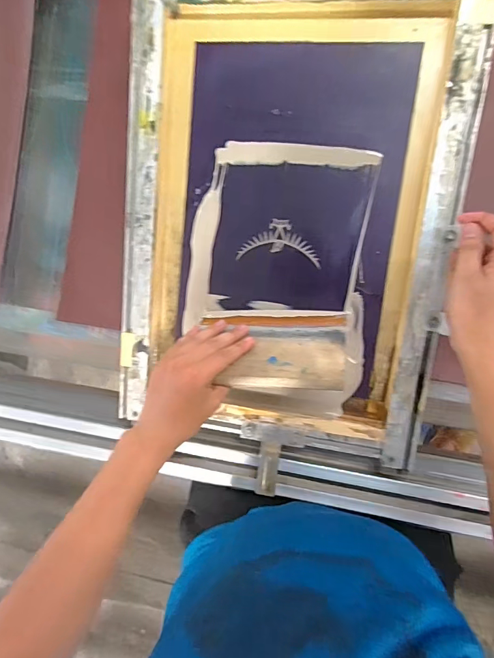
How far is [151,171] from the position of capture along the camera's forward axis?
1.665ft

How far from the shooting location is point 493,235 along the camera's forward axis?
39.0cm

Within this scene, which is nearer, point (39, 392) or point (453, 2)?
point (453, 2)

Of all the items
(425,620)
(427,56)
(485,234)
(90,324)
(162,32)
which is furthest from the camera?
(90,324)

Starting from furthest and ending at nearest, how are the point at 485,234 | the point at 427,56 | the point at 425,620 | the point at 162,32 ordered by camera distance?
the point at 162,32 > the point at 427,56 > the point at 485,234 > the point at 425,620

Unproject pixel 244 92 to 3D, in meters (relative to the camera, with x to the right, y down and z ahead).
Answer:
(-0.003, -0.279, 0.489)

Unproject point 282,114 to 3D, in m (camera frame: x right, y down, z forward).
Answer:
(0.043, -0.256, 0.492)

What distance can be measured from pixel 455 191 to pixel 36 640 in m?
0.57

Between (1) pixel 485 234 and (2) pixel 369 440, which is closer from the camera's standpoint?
(1) pixel 485 234

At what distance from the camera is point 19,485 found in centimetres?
145.9

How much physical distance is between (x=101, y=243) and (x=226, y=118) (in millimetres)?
260

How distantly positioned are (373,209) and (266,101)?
0.592 feet

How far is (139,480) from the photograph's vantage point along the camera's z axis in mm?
389

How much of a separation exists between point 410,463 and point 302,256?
0.29 meters

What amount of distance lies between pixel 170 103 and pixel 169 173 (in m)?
0.08

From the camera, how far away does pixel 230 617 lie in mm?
270

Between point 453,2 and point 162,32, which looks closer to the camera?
point 453,2

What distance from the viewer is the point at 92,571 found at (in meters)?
0.35

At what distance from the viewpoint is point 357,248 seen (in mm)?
489

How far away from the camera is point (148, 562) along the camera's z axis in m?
1.29

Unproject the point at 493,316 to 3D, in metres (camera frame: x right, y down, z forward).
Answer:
(0.223, -0.011, 0.363)

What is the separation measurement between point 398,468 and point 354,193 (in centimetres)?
33.9

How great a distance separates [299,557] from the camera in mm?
342
